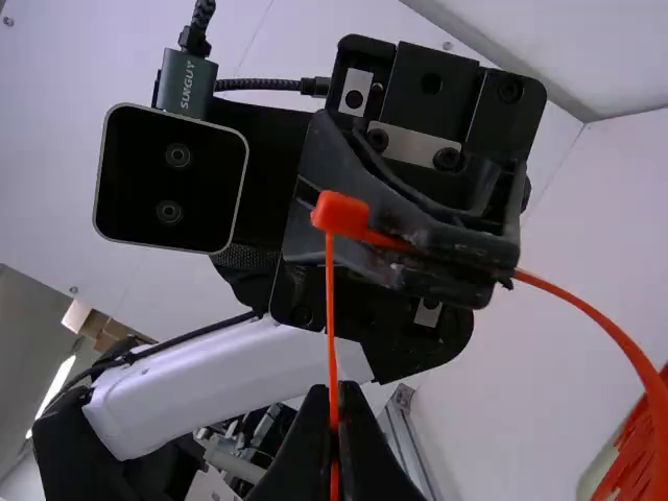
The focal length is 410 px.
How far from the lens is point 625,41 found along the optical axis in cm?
55.5

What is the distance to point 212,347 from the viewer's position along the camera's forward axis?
0.249 metres

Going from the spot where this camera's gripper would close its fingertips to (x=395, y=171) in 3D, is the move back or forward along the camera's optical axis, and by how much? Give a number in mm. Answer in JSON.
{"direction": "forward", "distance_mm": 24}

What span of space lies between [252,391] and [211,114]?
0.571 feet

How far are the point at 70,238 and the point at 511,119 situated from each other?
833 mm

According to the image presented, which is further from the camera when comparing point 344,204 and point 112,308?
point 112,308

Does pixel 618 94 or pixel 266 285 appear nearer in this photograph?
pixel 266 285

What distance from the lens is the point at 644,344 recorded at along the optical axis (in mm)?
438

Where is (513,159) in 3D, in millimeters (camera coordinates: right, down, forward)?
(55, -30, 126)

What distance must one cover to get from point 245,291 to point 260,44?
2.033 ft

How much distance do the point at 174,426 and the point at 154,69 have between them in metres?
0.660

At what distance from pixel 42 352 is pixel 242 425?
9.467 ft

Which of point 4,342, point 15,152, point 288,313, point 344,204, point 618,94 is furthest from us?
point 4,342

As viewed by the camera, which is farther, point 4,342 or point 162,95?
point 4,342

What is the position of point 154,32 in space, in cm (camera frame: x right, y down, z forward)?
(-31.0, -38.2, 69.7)

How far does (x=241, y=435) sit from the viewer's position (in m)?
1.765

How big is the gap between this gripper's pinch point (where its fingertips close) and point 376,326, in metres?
0.065

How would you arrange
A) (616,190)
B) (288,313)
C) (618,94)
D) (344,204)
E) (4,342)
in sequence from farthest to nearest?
(4,342) → (618,94) → (616,190) → (288,313) → (344,204)

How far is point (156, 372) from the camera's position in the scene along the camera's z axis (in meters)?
0.251

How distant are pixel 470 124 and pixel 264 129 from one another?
6.9cm

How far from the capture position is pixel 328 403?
0.264ft

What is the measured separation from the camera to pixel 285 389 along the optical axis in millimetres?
247

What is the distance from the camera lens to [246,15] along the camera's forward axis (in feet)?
2.291

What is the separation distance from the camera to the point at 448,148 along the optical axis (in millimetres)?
121

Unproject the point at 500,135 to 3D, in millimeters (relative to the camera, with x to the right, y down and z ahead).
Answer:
(51, -37, 127)

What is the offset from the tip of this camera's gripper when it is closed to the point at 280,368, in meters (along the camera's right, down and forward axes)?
(-0.033, 0.032, 0.148)

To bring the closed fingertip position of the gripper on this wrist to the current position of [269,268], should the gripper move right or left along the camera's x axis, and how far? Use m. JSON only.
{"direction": "left", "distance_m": 0.036}
